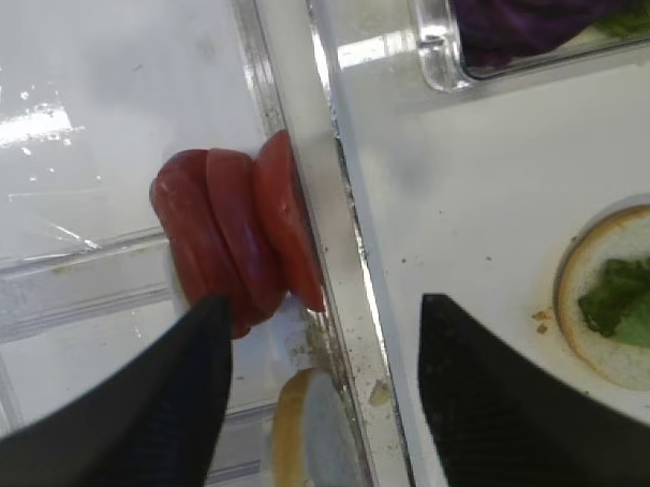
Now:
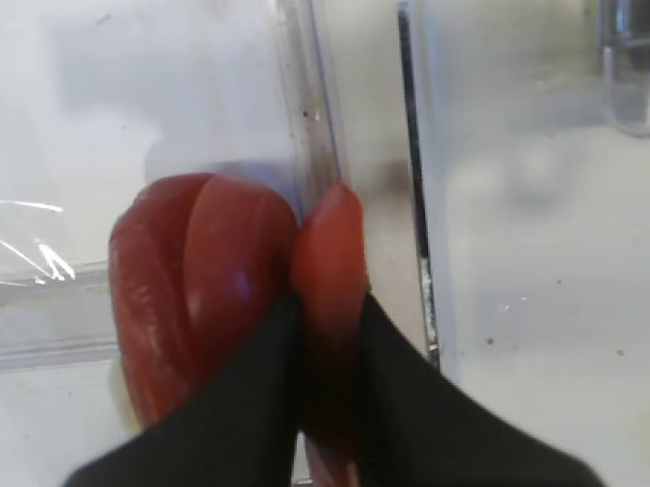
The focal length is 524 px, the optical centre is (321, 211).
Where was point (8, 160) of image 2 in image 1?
[70, 163]
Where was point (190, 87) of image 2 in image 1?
[193, 105]
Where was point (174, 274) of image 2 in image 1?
[199, 186]
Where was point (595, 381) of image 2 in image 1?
[477, 282]
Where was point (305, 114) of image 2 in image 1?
[266, 115]
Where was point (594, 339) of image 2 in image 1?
[470, 250]
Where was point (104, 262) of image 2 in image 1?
[135, 231]
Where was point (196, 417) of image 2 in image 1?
on the gripper
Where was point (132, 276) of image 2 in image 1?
[175, 188]
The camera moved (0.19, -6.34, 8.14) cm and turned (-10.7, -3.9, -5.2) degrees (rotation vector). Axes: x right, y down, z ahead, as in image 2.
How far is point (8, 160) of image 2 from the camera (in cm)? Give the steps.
Match in image 1: (70, 163)
Lens distortion: small
Without the rotation = (70, 163) rotated by (10.7, 3.9, 5.2) degrees = (114, 43)
Parallax in y = 43 - 160 = -117 px
Pixels from centre = 43 - 211 = -168 px
Depth = (focal length × move down - pixels from centre × move ahead) / parallax = (524 × (-6.34) - (-168) × 8.14) / (-117) = (-3322.16 - (-1367.52)) / (-117) = -1954.64 / (-117) = 16.7 cm
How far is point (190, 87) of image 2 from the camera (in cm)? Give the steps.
Match in image 1: (193, 105)
Lens distortion: small
Without the rotation = (193, 105) rotated by (10.7, 3.9, 5.2) degrees = (239, -10)
Parallax in y = -10 - 87 = -97 px
Pixels from centre = -10 - 211 = -221 px
Depth = (focal length × move down - pixels from centre × move ahead) / parallax = (524 × (-6.34) - (-221) × 8.14) / (-97) = (-3322.16 - (-1798.94)) / (-97) = -1523.22 / (-97) = 15.7 cm
